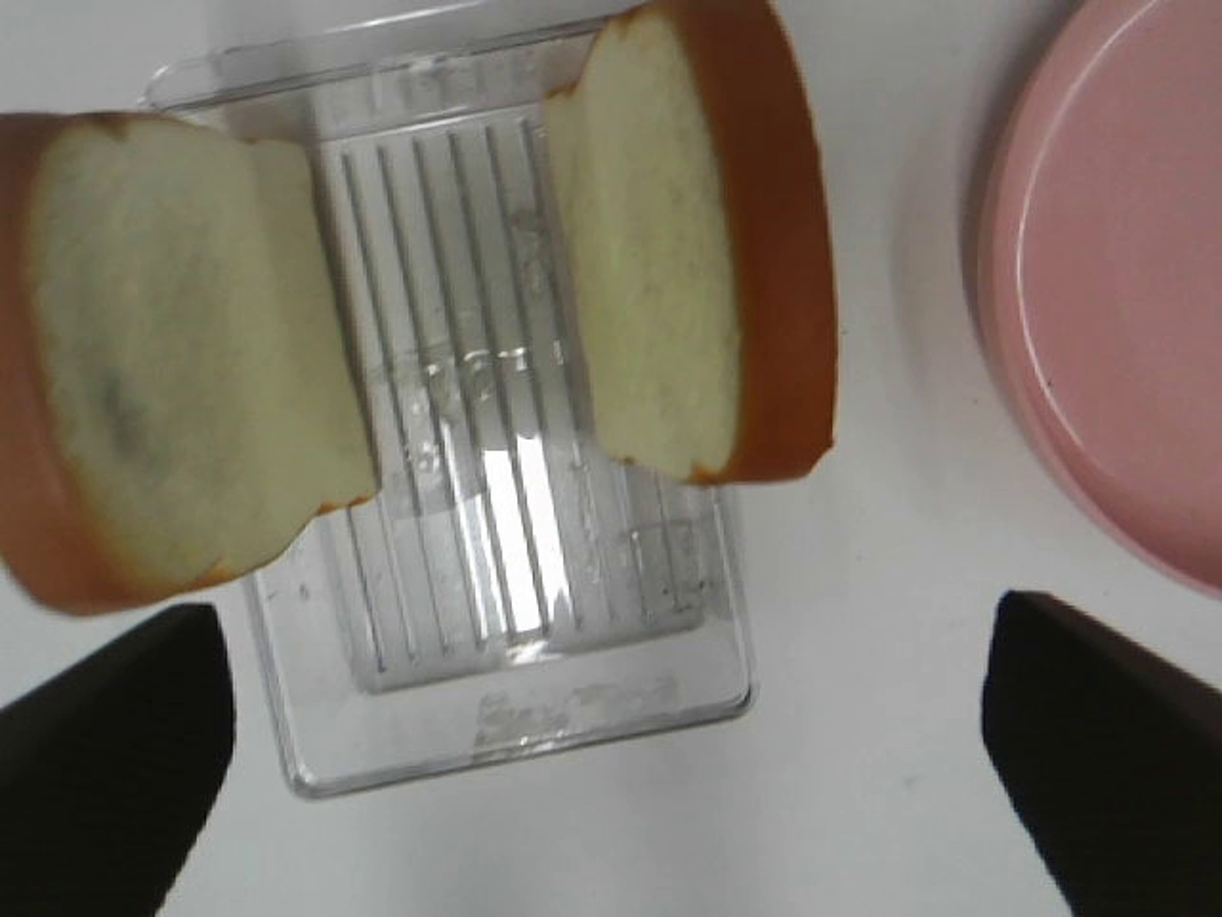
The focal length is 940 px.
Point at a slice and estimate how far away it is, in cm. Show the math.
Position in the image: (180, 409)
Endpoints: (188, 125), (188, 589)
Size in pixels = 589 - 125 = 464 px
Physical size: about 10.2 cm
Distance from the camera = focal length * physical size / size in pixels = 940 * 10.2 / 464 = 20.7 cm
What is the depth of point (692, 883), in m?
0.32
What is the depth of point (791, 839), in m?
0.32
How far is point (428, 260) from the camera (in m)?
0.30
